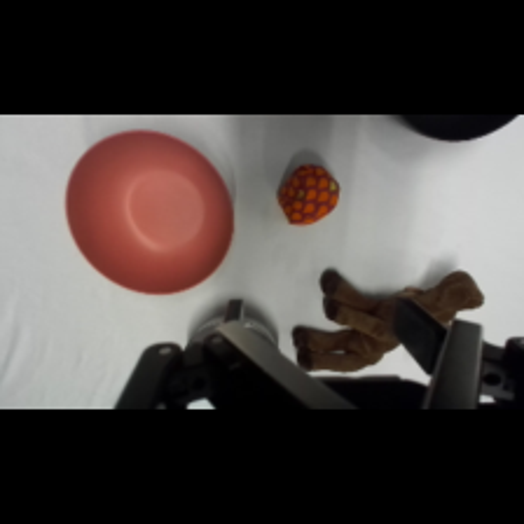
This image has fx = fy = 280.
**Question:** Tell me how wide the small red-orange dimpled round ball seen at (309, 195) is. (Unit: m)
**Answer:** around 0.066 m

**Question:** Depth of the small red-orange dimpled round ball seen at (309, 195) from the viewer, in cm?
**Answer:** around 30.9 cm

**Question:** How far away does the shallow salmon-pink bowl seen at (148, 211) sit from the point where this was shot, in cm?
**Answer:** around 35.3 cm

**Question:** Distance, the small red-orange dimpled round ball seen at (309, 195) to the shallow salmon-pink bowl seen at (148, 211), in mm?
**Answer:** around 199 mm

